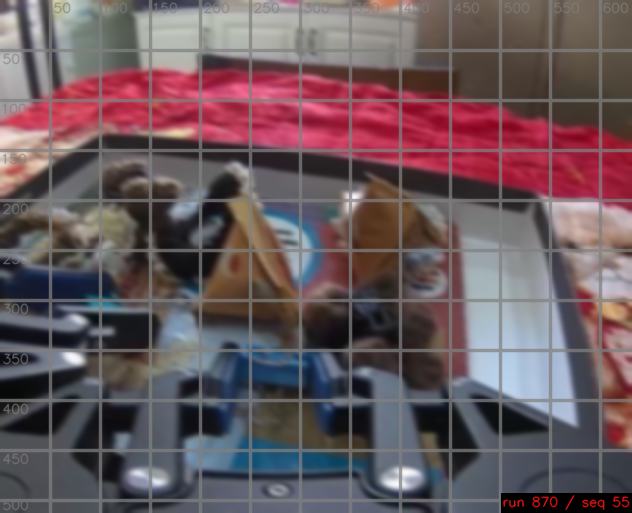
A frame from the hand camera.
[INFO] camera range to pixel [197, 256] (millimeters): 209
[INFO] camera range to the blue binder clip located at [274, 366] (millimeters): 126
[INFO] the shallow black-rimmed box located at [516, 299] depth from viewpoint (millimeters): 212
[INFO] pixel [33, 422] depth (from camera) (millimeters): 65
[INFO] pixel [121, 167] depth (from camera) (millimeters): 231
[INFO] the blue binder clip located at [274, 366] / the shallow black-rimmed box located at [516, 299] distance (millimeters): 147
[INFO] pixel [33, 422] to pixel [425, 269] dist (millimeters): 192
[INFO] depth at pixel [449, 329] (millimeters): 196
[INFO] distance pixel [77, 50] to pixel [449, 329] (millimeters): 2135
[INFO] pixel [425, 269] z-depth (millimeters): 220
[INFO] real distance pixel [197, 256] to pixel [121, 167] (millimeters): 79
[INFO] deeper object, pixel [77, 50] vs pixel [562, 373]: pixel [77, 50]
